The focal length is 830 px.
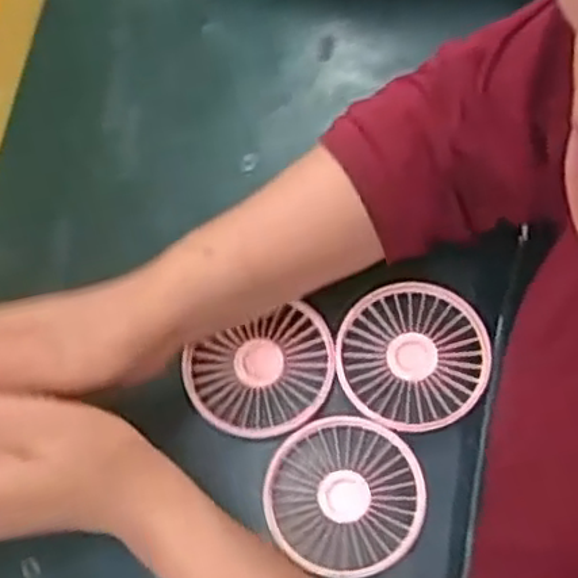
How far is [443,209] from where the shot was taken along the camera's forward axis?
0.449 m

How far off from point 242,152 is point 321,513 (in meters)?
0.242

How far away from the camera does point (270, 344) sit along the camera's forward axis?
0.493m

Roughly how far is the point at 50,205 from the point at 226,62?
0.151 metres

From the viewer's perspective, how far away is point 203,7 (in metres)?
0.585

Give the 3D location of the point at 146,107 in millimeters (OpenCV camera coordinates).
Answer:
(-94, -119, 565)

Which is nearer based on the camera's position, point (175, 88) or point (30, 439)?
point (30, 439)

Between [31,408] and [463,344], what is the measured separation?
251 mm

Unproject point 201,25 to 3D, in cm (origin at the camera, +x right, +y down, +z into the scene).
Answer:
(-5.9, -17.8, 58.1)

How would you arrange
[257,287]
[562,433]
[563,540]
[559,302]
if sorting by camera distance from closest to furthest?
1. [563,540]
2. [562,433]
3. [559,302]
4. [257,287]

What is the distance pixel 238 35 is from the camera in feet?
1.893

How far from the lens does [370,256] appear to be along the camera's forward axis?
460mm

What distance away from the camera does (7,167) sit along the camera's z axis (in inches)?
21.73

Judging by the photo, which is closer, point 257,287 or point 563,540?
point 563,540

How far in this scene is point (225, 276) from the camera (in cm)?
40.9

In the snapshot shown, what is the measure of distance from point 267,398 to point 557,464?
209 millimetres

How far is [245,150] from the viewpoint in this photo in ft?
1.819

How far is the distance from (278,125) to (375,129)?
130 millimetres

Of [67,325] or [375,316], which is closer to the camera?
[67,325]

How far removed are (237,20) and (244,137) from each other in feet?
0.280

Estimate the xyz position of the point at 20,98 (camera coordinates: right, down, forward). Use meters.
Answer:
(-0.178, -0.126, 0.569)

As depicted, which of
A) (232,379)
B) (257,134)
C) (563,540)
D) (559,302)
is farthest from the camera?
(257,134)

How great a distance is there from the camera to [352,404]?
0.474m
